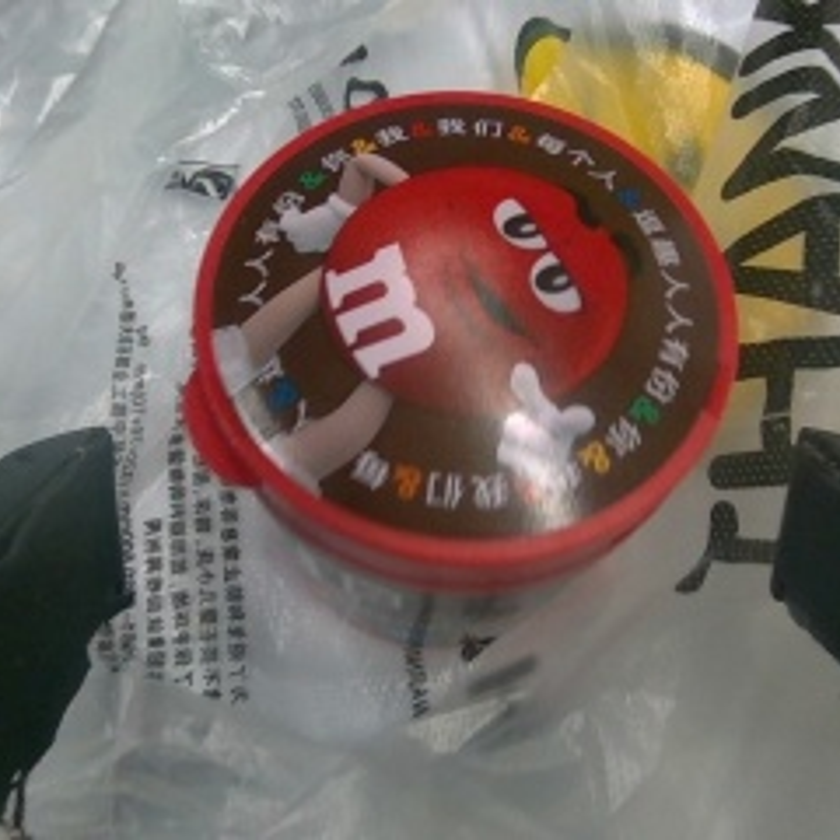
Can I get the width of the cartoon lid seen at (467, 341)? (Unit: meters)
0.061 m

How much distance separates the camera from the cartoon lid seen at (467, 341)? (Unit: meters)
0.084 m

